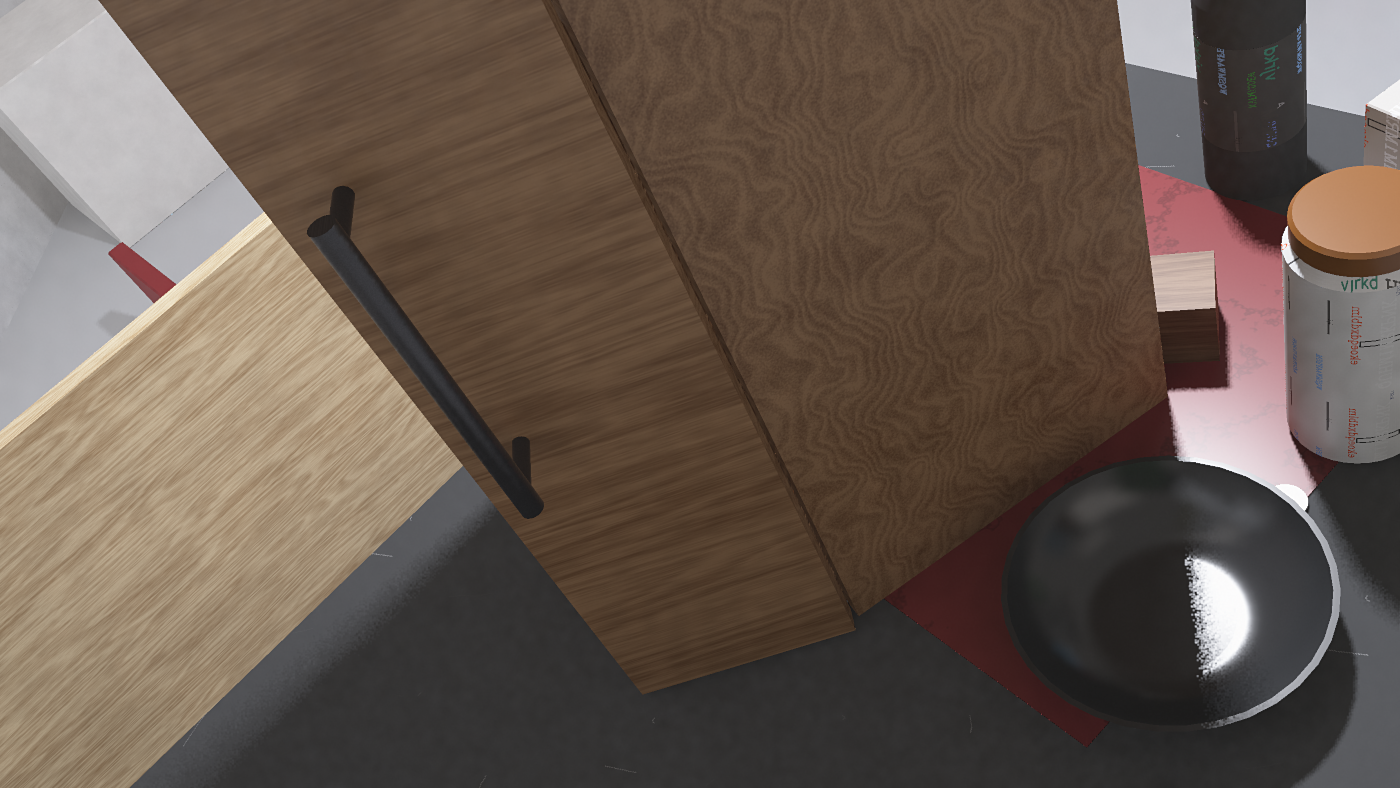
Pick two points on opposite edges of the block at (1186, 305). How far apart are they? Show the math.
True size ≈ 6.2 cm
Opposite edges: (1182, 253), (1191, 361)
Apparent size = √((1191 − 1182)² + (361 − 253)²) = 108 px
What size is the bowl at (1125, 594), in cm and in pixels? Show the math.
True size ≈ 15.3 cm
Opposite edges: (1001, 594), (1339, 594)
Apparent size = 1339 − 1001 = 338 px
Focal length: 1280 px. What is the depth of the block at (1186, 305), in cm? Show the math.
Depth = focal length × true size ÷ apparent size = 1280 × 6.2 ÷ 108 = 73.5 cm
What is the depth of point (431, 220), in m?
0.470
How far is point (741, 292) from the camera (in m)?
0.534
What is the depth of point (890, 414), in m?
0.622
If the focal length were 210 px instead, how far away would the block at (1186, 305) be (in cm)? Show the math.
Depth = focal length × true size ÷ apparent size = 210 × 6.2 ÷ 108 = 12.1 cm
